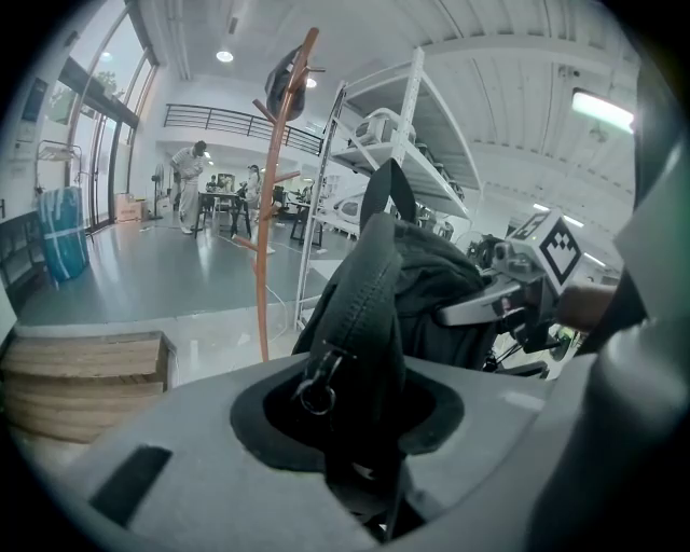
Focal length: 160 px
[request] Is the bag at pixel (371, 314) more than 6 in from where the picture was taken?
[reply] No
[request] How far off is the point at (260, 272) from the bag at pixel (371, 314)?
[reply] 52.5 cm
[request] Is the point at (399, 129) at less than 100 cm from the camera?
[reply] Yes
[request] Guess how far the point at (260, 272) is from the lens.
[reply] 51.8 cm
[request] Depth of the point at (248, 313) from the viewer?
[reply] 110.5 cm
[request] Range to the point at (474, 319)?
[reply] 13.9 cm
